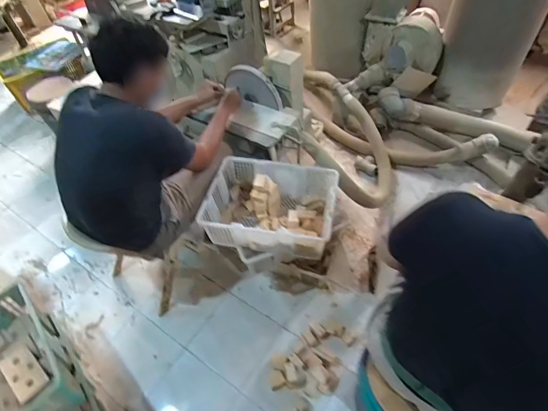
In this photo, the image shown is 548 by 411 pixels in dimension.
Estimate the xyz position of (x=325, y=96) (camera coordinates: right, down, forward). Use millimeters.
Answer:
(409, -861, 2638)

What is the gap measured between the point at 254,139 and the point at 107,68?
0.608 meters

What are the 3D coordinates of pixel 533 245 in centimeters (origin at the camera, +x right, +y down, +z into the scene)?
(38.3, 5.9, 49.5)

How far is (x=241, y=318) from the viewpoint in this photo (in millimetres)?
1475

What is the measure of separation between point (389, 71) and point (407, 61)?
0.112 m

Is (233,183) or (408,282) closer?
(408,282)

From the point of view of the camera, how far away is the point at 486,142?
1877mm

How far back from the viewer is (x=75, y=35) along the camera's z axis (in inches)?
88.37

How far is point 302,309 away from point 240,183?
606 millimetres

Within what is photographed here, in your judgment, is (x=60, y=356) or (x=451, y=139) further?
(x=451, y=139)

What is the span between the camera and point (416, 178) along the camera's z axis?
191.9 centimetres

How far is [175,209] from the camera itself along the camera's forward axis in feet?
4.247

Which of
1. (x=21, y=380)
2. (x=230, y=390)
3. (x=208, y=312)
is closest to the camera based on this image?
(x=21, y=380)

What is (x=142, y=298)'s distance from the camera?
5.247 feet

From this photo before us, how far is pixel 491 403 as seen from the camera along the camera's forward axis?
615mm

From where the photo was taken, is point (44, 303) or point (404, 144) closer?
point (44, 303)

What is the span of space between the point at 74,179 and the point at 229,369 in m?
0.930

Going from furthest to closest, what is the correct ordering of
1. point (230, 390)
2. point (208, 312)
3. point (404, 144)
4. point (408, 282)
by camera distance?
point (404, 144)
point (208, 312)
point (230, 390)
point (408, 282)

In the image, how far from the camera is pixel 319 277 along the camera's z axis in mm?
1516

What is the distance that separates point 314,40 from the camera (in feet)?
8.295

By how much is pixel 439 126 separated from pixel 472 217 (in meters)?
1.707

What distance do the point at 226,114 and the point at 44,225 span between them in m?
1.256

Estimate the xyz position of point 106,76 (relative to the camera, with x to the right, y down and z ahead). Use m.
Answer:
(-0.523, -0.402, 1.048)
